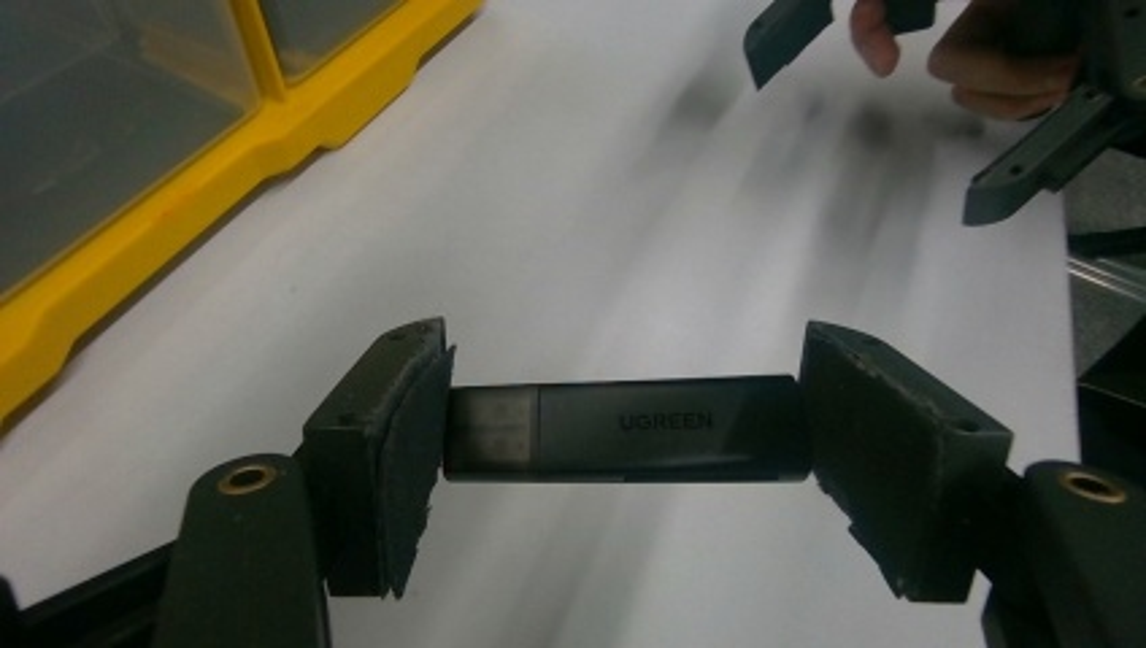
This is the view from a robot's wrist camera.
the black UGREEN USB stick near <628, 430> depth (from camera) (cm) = 8.5
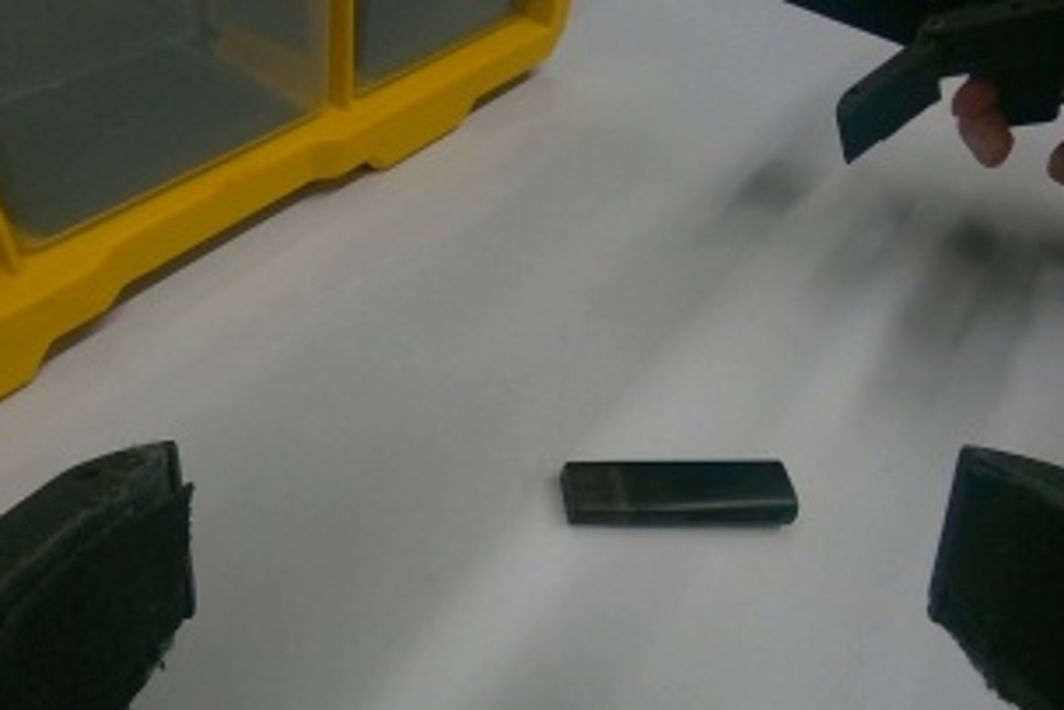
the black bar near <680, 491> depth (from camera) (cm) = 19.7
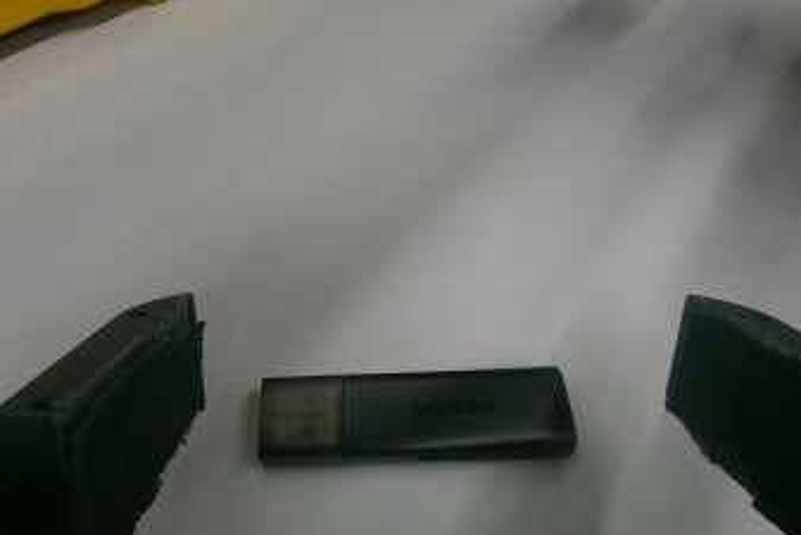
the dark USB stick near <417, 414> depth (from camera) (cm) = 10.0
